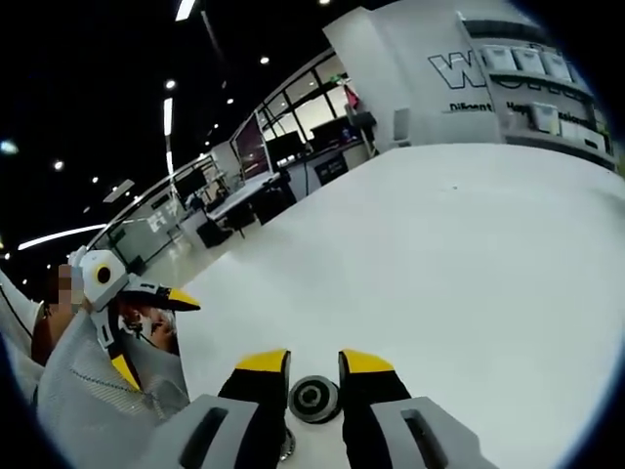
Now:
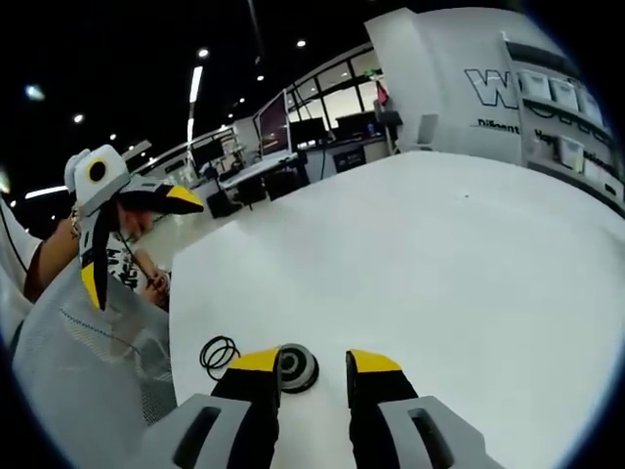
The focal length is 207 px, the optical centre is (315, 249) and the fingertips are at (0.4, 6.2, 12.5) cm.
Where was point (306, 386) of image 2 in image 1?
[328, 417]
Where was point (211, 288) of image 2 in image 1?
[217, 326]
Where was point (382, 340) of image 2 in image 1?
[386, 351]
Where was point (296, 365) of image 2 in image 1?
[319, 399]
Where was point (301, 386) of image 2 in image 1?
[324, 418]
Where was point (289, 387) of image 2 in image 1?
[313, 420]
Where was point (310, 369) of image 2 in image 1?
[333, 402]
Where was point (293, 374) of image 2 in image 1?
[316, 407]
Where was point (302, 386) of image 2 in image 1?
[325, 418]
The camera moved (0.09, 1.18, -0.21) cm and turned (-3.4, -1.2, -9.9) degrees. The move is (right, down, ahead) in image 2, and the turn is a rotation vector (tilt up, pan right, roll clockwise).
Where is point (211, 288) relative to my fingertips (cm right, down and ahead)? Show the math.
Match in image 1: (217, 326)
Lens distortion: too large to triangulate
Estimated depth: about 29.7 cm
Right of the camera: about -16.6 cm
Down from the camera: about 6.3 cm
Offset = (right, down, depth) - fingertips = (-16.6, 6.3, 29.7) - (0.4, 6.2, 12.5) = (-17.0, 0.1, 17.2) cm
Between the fingers? no
